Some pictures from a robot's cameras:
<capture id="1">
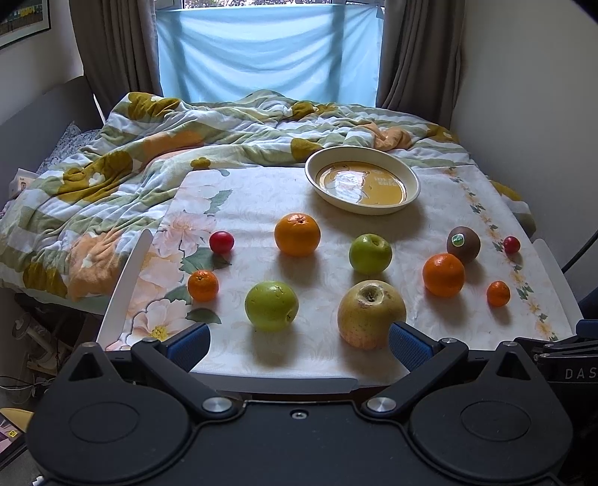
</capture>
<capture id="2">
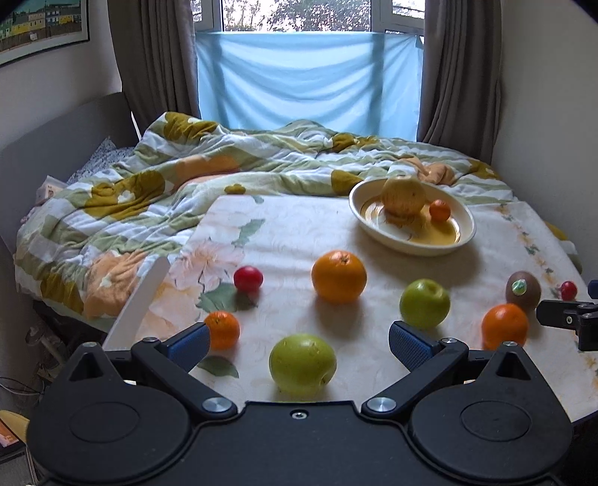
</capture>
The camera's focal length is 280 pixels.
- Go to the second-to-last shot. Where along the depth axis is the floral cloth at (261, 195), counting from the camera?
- About 433 millimetres from the camera.
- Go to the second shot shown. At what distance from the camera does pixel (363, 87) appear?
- About 1268 millimetres.
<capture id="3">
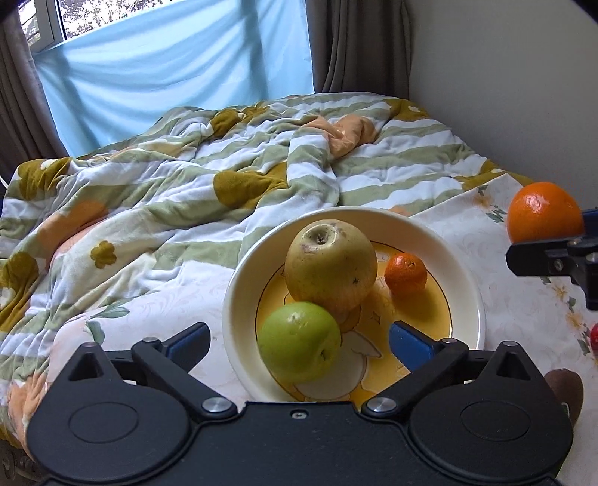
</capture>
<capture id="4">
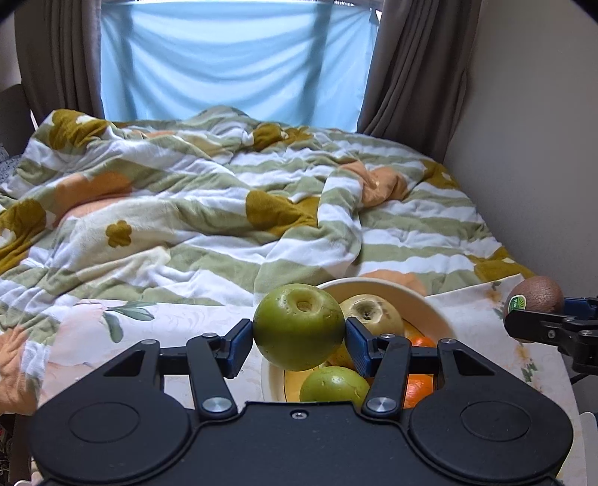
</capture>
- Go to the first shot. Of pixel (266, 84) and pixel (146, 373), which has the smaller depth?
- Pixel (146, 373) sits closer.
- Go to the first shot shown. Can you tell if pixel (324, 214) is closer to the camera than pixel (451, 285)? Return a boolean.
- false
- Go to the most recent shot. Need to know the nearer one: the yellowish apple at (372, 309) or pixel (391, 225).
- The yellowish apple at (372, 309) is nearer.
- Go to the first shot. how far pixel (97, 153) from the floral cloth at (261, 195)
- ~865 millimetres
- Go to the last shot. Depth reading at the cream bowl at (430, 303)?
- I'd estimate 253 millimetres.
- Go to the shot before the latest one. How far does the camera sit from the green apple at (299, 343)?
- About 154 millimetres.
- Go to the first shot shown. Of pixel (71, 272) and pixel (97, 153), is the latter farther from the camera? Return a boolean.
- true
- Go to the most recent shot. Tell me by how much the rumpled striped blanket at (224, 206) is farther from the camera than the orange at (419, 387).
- Roughly 396 millimetres.
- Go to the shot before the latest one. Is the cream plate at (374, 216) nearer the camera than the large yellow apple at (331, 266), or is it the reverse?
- Pretty sure it's the large yellow apple.
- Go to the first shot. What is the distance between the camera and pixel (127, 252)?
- Depth: 587 millimetres.
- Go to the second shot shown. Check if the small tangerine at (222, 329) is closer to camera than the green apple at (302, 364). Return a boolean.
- false
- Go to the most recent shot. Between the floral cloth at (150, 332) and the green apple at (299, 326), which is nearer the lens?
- Looks like the green apple.
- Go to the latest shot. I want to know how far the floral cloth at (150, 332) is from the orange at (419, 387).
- Roughly 235 millimetres.
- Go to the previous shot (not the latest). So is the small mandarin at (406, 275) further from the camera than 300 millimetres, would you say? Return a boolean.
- false
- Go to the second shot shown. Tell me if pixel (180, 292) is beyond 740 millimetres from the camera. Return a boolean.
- false
